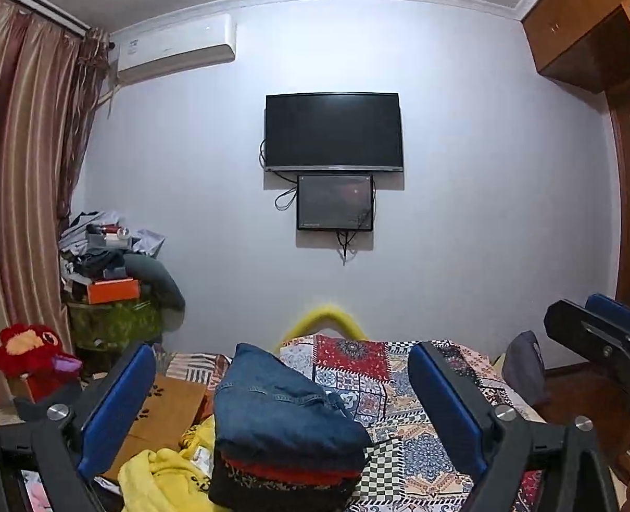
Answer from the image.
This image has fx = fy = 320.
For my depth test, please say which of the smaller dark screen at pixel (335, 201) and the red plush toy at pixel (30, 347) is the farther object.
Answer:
smaller dark screen
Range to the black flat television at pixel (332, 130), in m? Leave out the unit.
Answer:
1.54
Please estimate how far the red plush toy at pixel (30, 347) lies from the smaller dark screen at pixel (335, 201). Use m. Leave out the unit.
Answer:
1.45
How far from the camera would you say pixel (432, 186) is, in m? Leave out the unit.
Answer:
1.59
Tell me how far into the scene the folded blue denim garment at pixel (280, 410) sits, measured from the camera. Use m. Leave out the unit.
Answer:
0.43
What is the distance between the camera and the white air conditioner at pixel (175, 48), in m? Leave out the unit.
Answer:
1.49
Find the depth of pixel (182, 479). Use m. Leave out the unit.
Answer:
0.44
